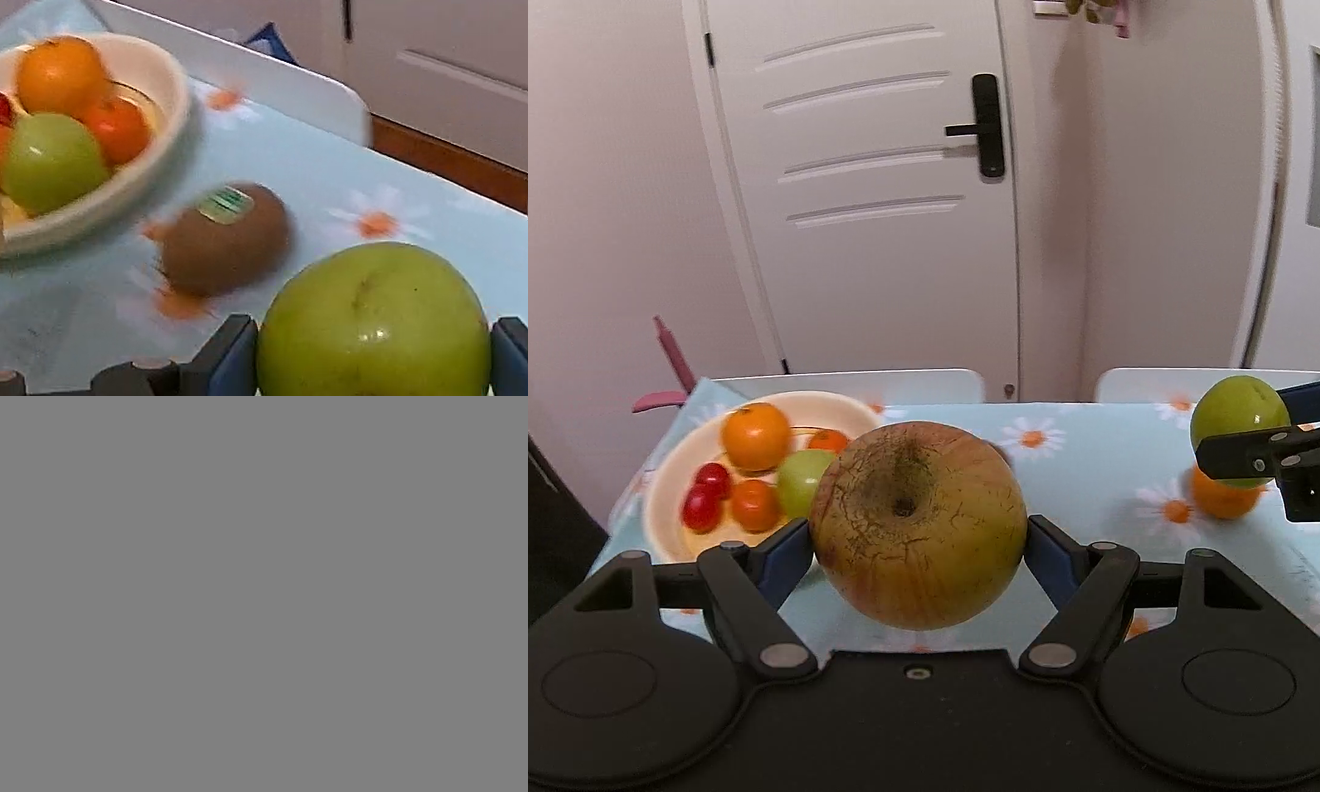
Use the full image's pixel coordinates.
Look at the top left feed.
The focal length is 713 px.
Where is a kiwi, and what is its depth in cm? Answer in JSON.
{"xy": [223, 238], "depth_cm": 31.0}
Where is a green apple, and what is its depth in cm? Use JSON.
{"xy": [375, 358], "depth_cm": 11.9}
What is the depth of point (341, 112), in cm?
39.8
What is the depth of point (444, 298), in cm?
12.9
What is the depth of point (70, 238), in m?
0.354
